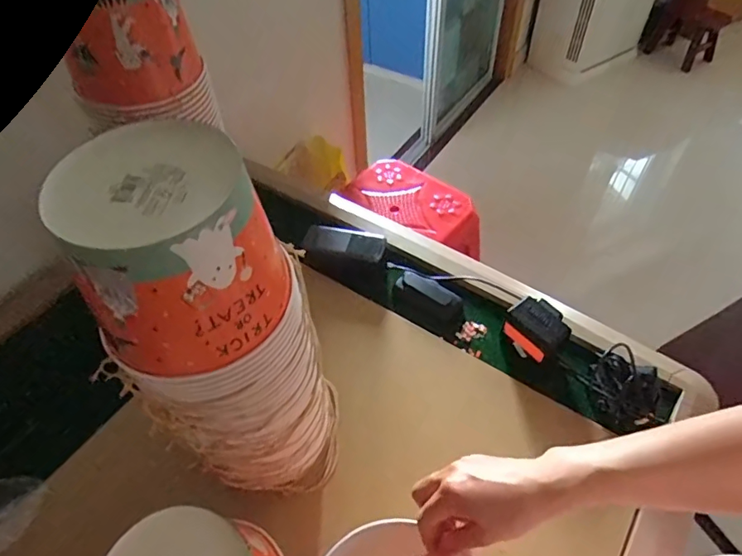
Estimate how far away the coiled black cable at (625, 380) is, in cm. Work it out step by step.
Endpoints: (626, 345), (626, 429)
Real size ≈ 10.3 cm
Apparent size = 429 − 345 = 84 px
Focal length ≈ 500 px
Distance from the camera = focal length × real size ÷ apparent size = 500 × 10.3 ÷ 84 = 61.3 cm
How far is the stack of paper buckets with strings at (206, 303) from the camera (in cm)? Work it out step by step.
Endpoints: (130, 123), (253, 491)
Real size ≈ 36.9 cm
Apparent size = √((253 − 130)² + (491 − 123)²) = 388 px
Distance from the camera = focal length × real size ÷ apparent size = 500 × 36.9 ÷ 388 = 47.6 cm
